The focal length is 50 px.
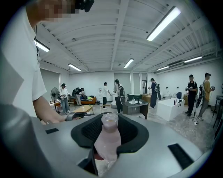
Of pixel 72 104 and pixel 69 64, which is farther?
pixel 72 104

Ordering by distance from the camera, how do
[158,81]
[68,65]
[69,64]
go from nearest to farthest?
1. [69,64]
2. [68,65]
3. [158,81]

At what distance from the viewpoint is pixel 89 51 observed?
201.4 cm

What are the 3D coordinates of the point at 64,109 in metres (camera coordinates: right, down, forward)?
(-2.435, 1.127, 2.133)

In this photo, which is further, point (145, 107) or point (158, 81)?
point (158, 81)

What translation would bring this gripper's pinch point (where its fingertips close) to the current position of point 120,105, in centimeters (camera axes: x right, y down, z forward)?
(47.8, 75.8, 228.8)

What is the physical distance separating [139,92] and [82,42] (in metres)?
5.55

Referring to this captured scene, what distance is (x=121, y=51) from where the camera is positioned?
215.4 centimetres

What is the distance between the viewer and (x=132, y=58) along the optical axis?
8.912 feet

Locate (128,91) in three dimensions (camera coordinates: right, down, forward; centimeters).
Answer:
(167.4, 32.4, 464.6)

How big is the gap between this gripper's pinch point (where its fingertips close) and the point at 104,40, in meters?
2.19

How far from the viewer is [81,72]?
426.9 cm

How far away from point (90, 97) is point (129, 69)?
13.776 ft

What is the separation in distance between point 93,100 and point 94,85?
4.203 ft

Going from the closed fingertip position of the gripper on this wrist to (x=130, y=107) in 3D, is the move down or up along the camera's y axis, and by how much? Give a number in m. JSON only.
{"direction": "down", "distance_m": 0.727}

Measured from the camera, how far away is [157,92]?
91.18 inches

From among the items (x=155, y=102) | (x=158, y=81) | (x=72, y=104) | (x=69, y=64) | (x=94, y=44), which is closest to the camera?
(x=94, y=44)

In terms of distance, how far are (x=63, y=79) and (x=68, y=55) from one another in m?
2.89

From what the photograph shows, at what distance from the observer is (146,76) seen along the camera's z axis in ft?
15.93

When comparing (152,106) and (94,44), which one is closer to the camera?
(94,44)

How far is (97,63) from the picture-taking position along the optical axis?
338.1 cm

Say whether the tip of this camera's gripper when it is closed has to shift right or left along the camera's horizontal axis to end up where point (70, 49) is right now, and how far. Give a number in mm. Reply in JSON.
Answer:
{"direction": "left", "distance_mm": 1680}

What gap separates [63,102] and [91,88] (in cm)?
247.2

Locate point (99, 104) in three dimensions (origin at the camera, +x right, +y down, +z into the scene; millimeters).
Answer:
(-838, 1300, 4007)

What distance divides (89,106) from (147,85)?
545.7 centimetres

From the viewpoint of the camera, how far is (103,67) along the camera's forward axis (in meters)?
4.10

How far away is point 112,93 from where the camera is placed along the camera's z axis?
4.37m
